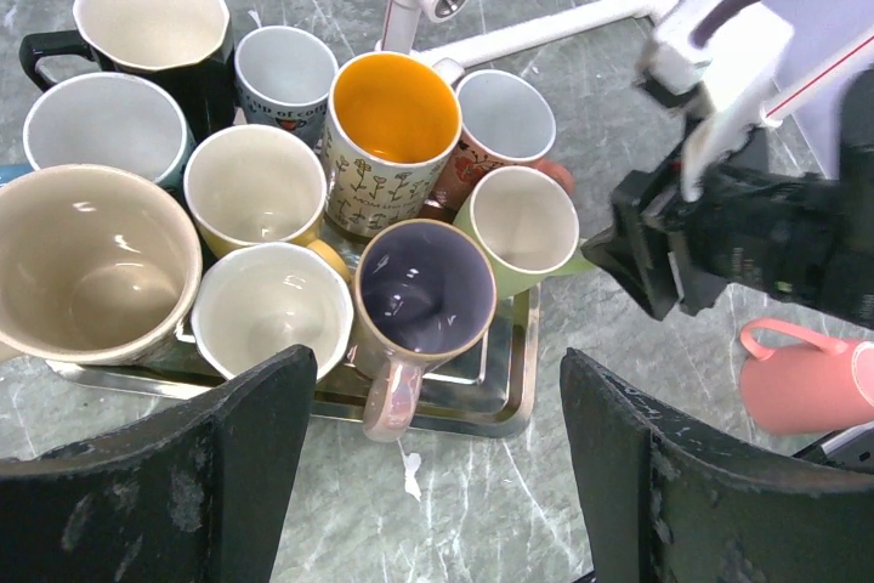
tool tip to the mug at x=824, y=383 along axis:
14 cm.
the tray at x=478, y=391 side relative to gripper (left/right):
Right.
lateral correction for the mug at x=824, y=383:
Right.
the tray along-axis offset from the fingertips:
13 cm.
